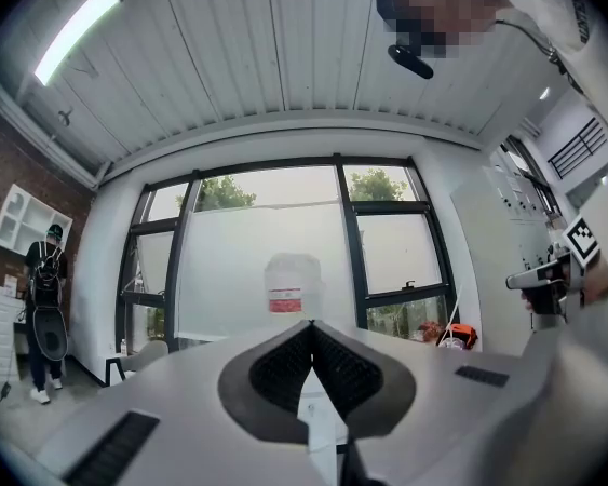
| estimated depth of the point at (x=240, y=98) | 120.3 centimeters |
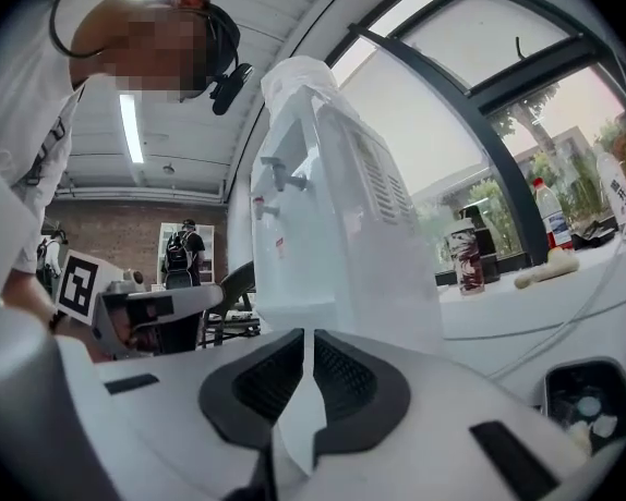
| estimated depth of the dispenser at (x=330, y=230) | 17.2 centimeters |
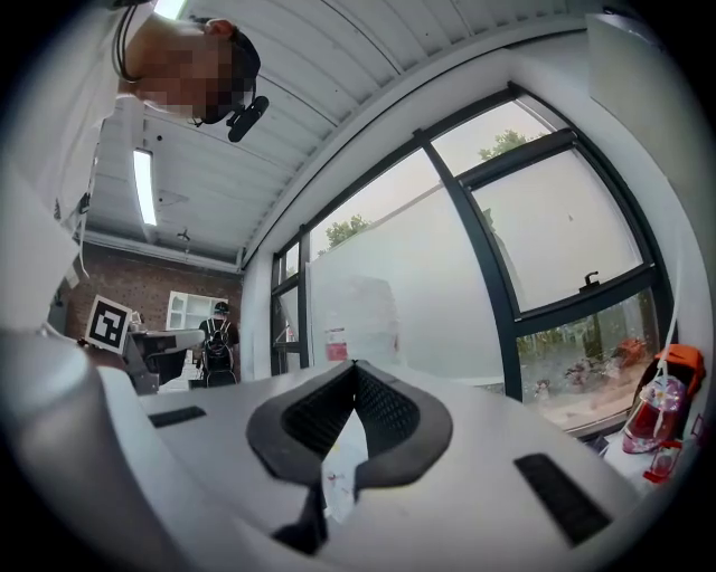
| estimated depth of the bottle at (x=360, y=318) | 46.7 centimeters |
